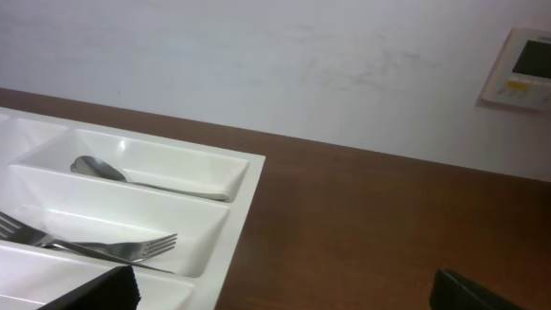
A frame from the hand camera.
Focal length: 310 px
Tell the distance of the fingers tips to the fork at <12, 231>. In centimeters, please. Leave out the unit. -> 32.5
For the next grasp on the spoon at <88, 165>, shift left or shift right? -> left
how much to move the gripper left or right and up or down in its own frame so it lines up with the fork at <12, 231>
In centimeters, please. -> 25.8 left / 10.5 down
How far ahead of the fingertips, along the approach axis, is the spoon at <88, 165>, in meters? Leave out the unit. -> 0.294
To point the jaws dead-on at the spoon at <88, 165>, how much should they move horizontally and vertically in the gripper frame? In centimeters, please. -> 25.5 left / 9.1 down
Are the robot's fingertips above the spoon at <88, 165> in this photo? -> no
